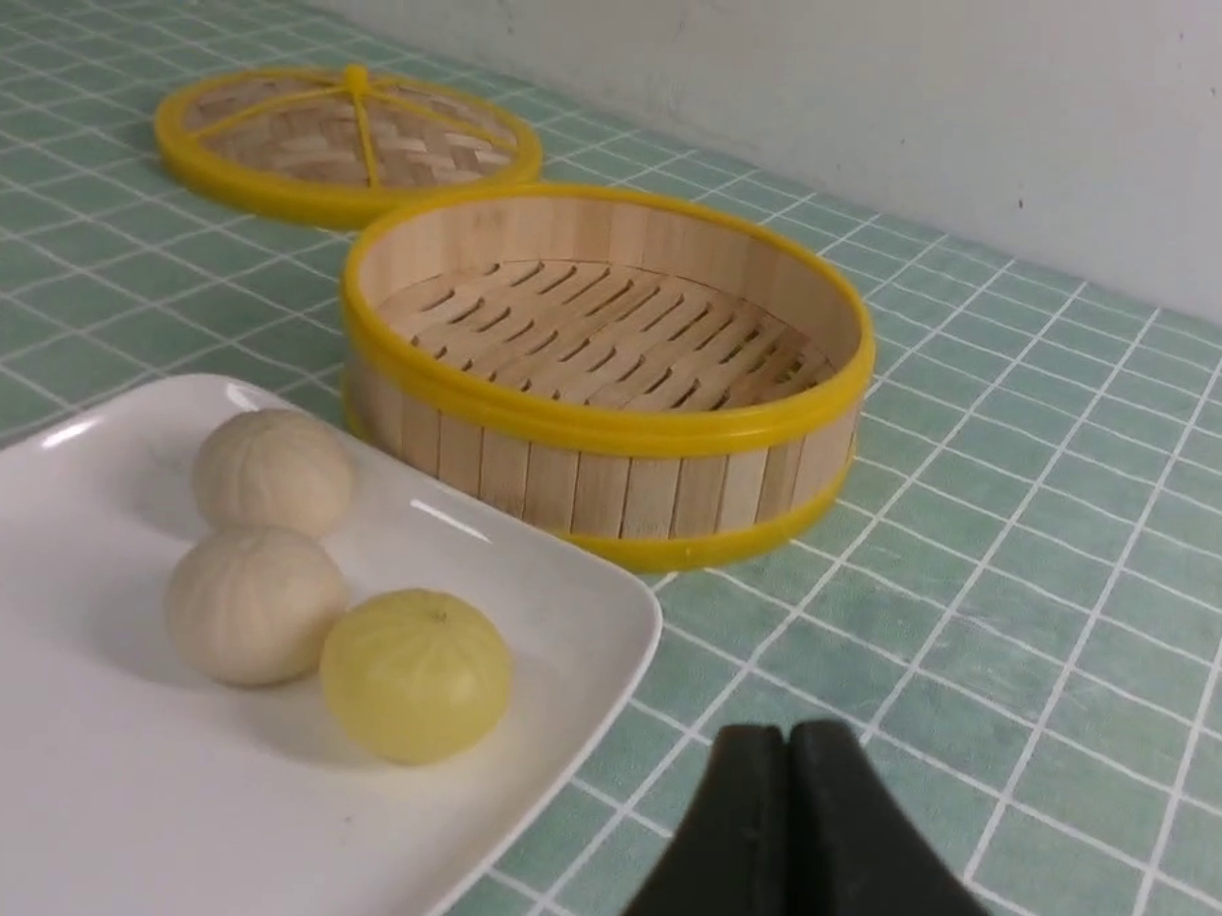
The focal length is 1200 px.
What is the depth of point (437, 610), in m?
0.354
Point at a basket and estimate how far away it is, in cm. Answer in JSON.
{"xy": [610, 348], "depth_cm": 55.2}
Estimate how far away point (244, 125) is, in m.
0.714
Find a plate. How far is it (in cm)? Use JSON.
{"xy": [119, 810], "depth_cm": 33.0}
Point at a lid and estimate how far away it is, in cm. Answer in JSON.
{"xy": [309, 144], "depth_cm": 70.2}
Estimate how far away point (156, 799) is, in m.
0.335
